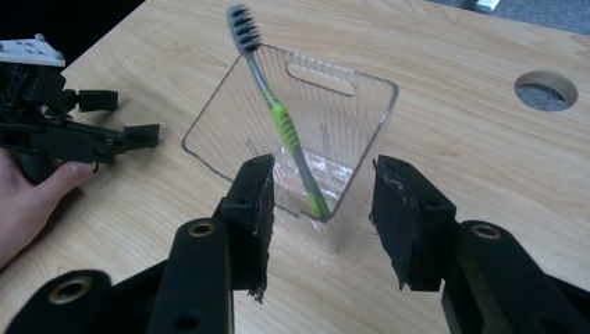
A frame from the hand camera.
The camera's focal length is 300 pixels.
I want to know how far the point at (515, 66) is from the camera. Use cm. Estimated at 30.1 cm.
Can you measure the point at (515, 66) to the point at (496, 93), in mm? The distance is about 42 mm.
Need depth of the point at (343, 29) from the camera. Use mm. Approximately 371 mm.
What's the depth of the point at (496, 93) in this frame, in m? Looks like 0.290 m.
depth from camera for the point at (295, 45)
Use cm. It's 37.3 cm away.
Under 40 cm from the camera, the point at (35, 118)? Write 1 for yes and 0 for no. 1
